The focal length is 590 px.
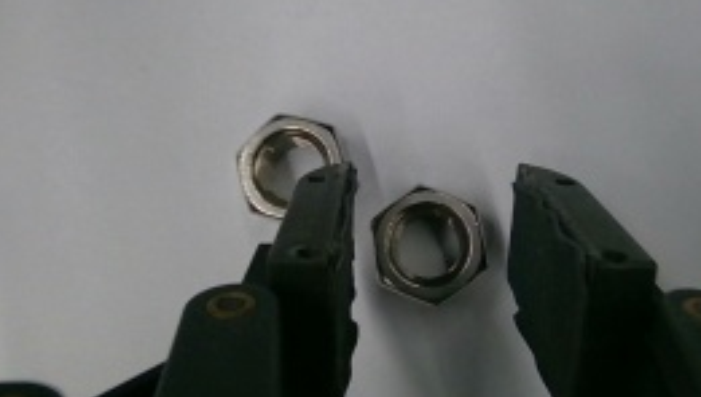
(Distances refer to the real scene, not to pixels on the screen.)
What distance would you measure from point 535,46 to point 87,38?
4.05 inches

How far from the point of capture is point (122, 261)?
13.0 cm

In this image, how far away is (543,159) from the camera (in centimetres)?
12.0

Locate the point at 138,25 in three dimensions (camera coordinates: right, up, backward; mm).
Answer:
(-49, 41, -136)

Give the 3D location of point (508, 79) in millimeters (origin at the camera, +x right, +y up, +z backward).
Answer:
(34, 26, -123)

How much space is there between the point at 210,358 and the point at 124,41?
0.100 metres

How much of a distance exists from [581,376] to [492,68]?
72 millimetres

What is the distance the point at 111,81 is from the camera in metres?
0.135

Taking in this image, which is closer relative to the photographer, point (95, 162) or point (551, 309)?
point (551, 309)

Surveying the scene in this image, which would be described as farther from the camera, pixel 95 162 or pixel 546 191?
pixel 95 162

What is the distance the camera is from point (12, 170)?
13.6cm

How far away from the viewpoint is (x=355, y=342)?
12.0cm

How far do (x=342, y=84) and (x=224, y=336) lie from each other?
0.076 m

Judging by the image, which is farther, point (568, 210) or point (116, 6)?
point (116, 6)

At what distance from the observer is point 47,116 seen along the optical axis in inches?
5.38

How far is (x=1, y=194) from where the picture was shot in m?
0.136

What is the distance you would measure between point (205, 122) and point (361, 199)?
3.9 centimetres

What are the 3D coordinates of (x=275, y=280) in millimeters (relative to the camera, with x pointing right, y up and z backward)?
(-9, -10, -71)

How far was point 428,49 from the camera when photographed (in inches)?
4.96

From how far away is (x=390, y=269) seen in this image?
0.374 feet

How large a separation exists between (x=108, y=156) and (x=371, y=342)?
7.2cm
